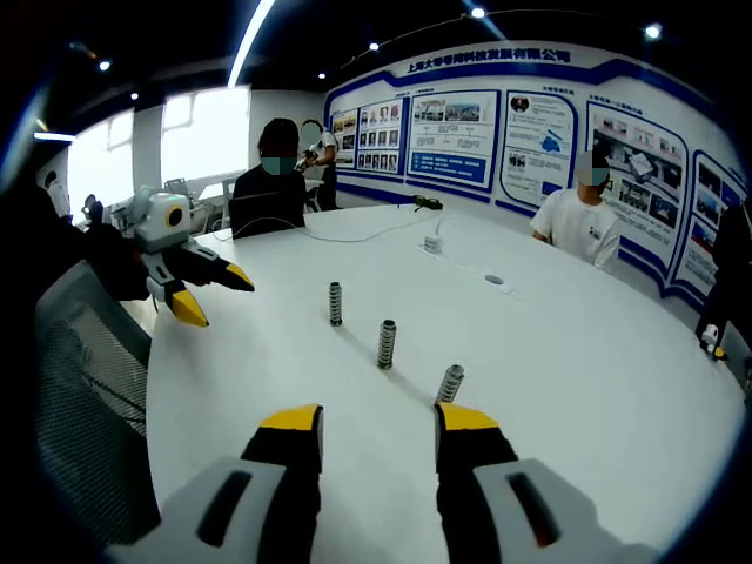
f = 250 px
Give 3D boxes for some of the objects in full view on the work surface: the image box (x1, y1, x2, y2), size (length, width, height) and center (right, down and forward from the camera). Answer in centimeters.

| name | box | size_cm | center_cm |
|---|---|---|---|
| metal spring | [436, 364, 464, 403] | [1.5, 0.9, 5.8] | [6.1, 9.5, 19.3] |
| metal spring | [377, 320, 397, 369] | [1.5, 1.3, 5.6] | [1.1, 6.6, 24.4] |

